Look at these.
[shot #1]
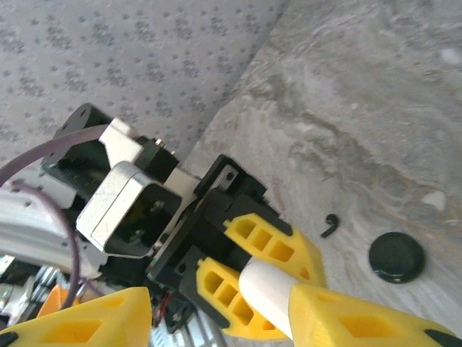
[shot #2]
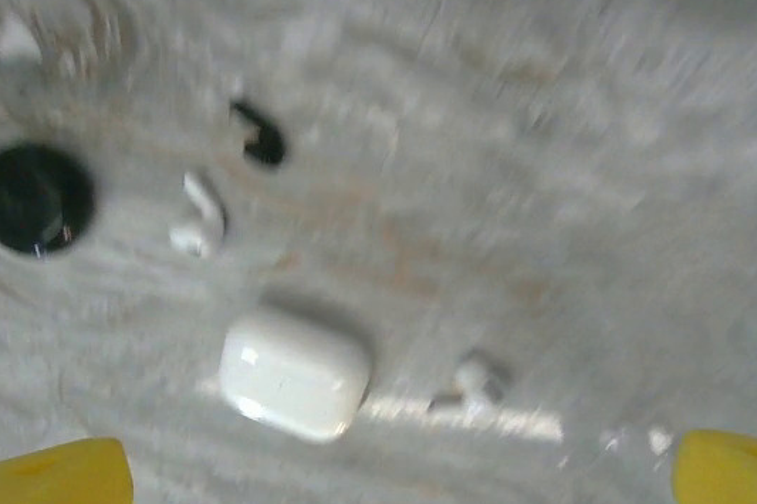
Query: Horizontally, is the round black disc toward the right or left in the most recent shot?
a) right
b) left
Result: b
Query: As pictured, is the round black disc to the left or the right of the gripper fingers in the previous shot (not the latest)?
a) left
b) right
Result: b
